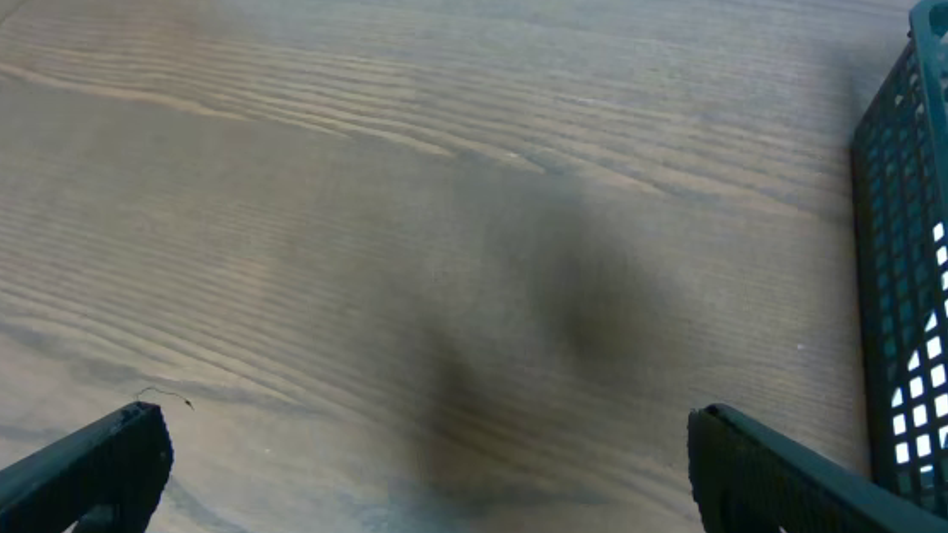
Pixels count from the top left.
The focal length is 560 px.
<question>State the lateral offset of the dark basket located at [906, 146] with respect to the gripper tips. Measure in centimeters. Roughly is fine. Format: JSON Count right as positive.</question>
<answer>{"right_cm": 25}</answer>
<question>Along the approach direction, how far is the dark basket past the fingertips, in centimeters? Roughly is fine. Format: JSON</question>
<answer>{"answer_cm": 20}</answer>
